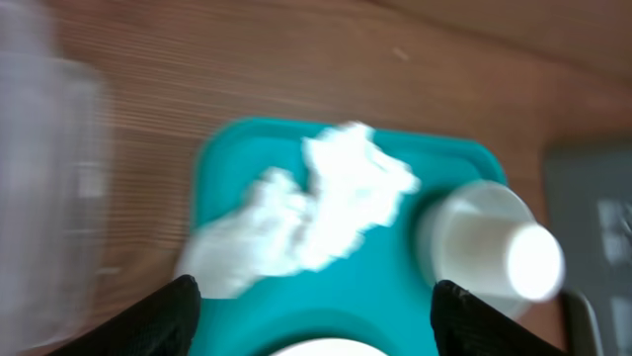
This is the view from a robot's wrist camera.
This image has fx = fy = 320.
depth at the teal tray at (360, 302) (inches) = 11.2
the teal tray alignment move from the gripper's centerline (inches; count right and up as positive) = (1.6, -5.9)
